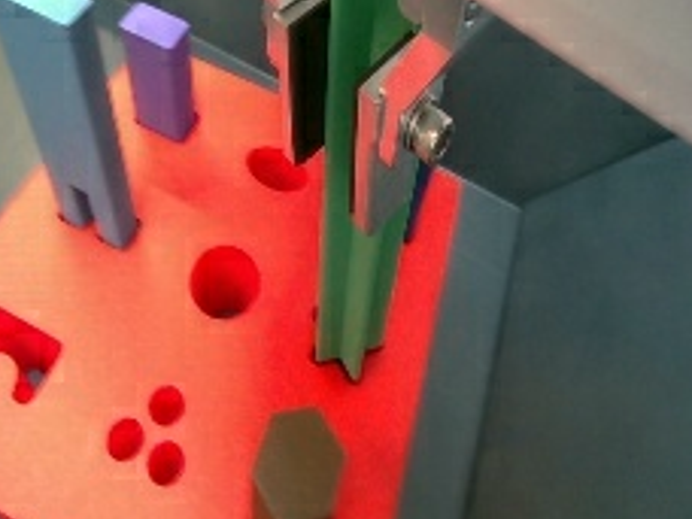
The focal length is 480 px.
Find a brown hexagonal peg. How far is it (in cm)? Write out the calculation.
Pixel: (295, 471)
Endpoints: (252, 480), (335, 496)
Size in the image = √((335 - 252)² + (496 - 480)²) = 85 px
Actual size ≈ 2.8 cm
Depth = focal length · actual size / size in the image = 480 · 2.8 / 85 = 15.8 cm
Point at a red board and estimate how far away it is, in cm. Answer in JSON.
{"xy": [147, 493], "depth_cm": 19.9}
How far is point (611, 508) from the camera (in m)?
0.191
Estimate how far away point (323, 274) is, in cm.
20.9
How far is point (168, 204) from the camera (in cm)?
26.8
